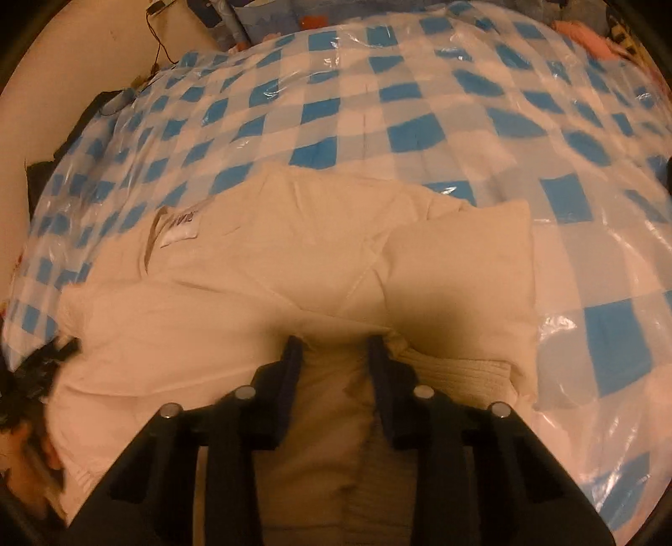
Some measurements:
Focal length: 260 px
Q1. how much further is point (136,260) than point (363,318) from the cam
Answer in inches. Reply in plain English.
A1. It's 3.2 inches deeper.

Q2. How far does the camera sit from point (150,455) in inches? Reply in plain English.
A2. Point (150,455) sits about 1.8 inches away.

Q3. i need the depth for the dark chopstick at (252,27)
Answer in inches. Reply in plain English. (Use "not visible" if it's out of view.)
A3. not visible

